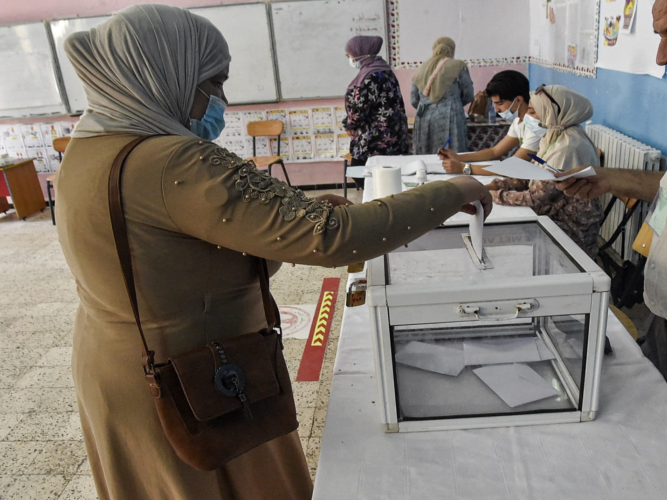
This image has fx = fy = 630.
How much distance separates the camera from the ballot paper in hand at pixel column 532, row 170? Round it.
roughly 143 cm
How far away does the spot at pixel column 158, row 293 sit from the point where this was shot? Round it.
roughly 105 cm
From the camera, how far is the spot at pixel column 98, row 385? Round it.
roughly 111 cm
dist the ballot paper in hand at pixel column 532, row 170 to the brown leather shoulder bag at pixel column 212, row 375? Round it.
roughly 83 cm
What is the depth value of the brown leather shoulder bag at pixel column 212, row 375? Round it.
roughly 106 cm
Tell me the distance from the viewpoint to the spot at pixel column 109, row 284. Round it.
roughly 105 cm
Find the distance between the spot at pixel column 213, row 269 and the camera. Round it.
roughly 108 cm
